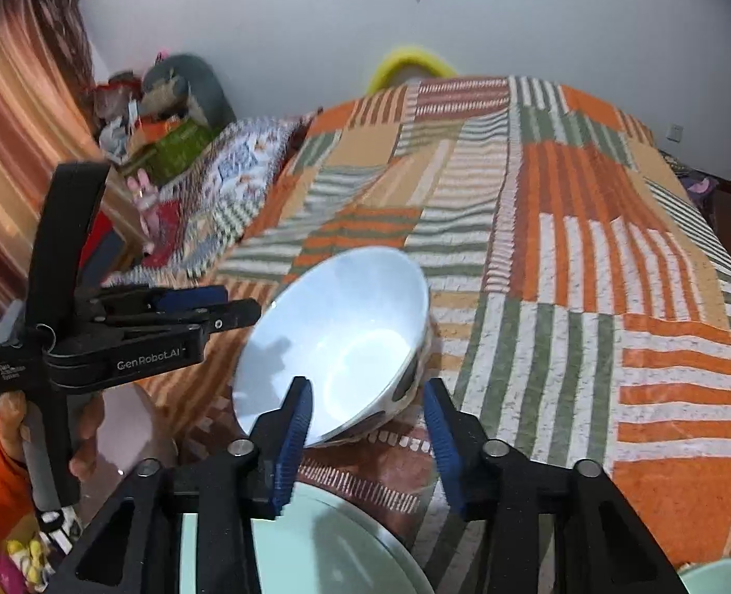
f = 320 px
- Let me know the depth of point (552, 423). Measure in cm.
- Approximately 15.5 centimetres.
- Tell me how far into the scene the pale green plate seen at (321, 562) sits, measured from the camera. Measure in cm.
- I'd estimate 13.0 centimetres.
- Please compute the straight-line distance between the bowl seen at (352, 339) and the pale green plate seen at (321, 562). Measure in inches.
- I'd say 6.2 inches.
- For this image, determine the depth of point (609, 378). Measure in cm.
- It's roughly 15.5 centimetres from the lens.
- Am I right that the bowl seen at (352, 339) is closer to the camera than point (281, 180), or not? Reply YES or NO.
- YES
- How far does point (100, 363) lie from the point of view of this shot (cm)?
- Point (100, 363) sits about 10.0 centimetres away.
